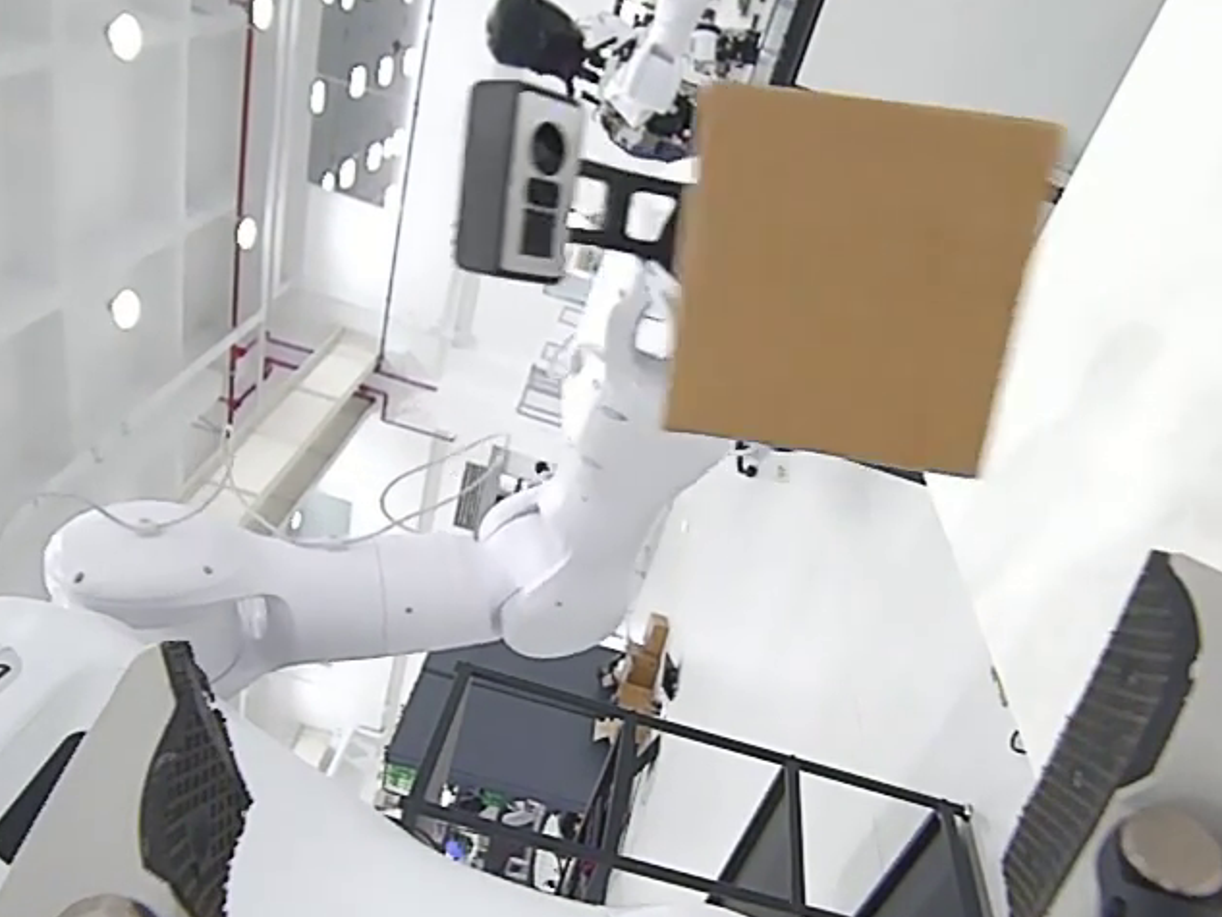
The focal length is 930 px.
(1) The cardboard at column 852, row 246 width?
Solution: 81 mm
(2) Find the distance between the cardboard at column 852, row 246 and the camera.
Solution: 217 mm
